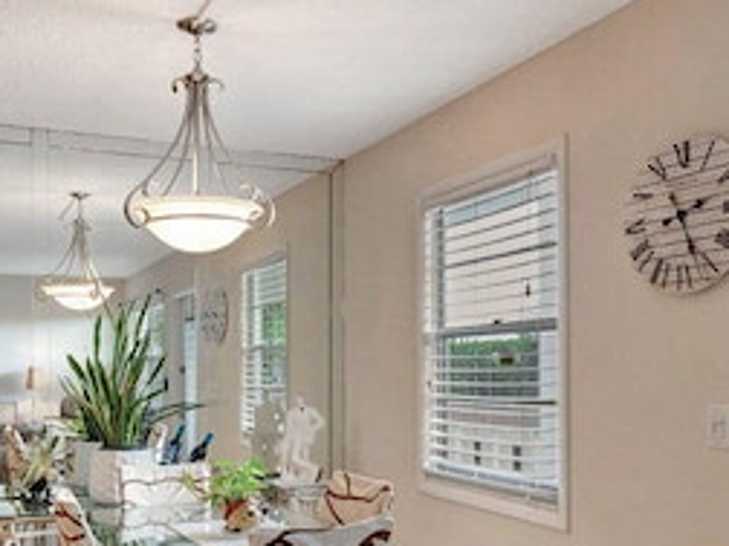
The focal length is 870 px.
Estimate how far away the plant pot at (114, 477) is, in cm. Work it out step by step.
Edges: (88, 466), (156, 466)
Physical size ≈ 27.5 cm
Size in pixels = 156 − 88 = 68 px
Distance from the camera = focal length × physical size ÷ size in pixels = 870 × 27.5 ÷ 68 = 351.8 cm
